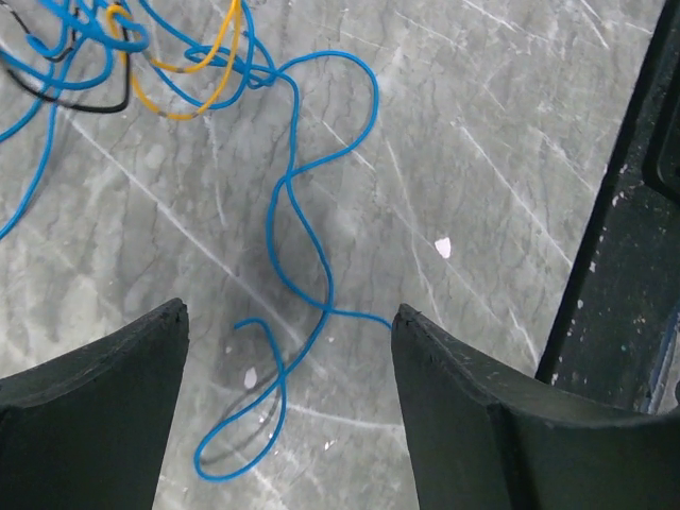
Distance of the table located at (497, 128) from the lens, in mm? Seen from the camera, the table located at (497, 128) lies at a depth of 231 mm.
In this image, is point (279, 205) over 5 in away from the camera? yes
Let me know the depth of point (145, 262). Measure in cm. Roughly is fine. The estimated depth of point (145, 262) from the camera is 18 cm.
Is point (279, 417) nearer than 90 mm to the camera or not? no
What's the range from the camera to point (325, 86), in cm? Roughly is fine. Measured from the camera, point (325, 86) is 20 cm away.
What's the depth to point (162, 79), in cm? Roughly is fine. Relative to the camera, point (162, 79) sits at a depth of 18 cm.
